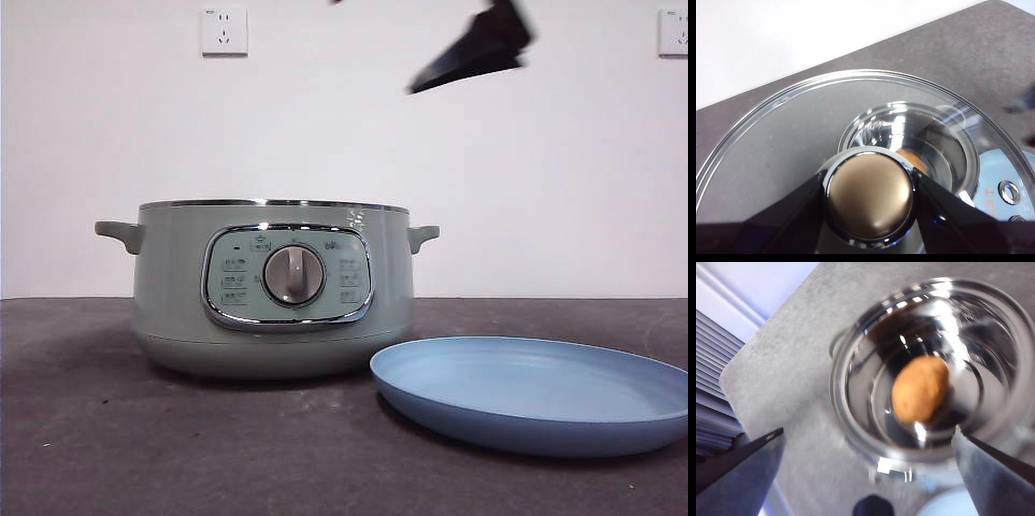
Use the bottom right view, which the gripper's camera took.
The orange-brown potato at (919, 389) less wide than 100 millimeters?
Yes.
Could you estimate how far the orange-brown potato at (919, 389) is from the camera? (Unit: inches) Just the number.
11.4
